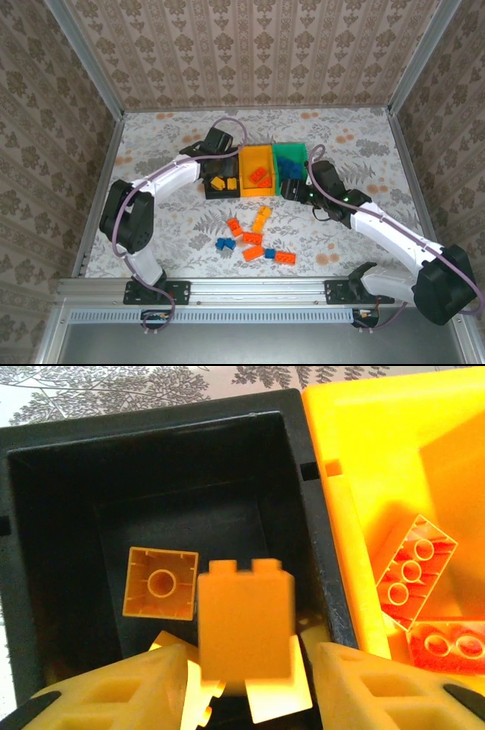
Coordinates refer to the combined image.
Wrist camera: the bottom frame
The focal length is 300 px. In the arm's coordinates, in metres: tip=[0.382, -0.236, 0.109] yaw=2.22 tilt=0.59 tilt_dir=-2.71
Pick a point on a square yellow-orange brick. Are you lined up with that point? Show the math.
Square yellow-orange brick: at (160, 584)
Spot straight below the gripper: (245, 648)
Error right in the image ≈ -0.035 m
Error up in the image ≈ 0.023 m
Image right, in the arm's axes = (cos(yaw), sin(yaw)) = (cos(2.22), sin(2.22)) = (-0.605, 0.797)
Image up, in the arm's axes = (-sin(yaw), cos(yaw)) = (-0.797, -0.605)
Move = error right · image right + error up · image up = -0.035 · (-0.605, 0.797) + 0.023 · (-0.797, -0.605) = (0.003, -0.042) m
New position = tip + move = (0.382, -0.236) + (0.003, -0.042) = (0.385, -0.278) m
Length of the move = √(0.003² + (-0.042)²) = 0.042 m
Lined up (within 0.02 m)? 0.042 ≥ 0.02, so no
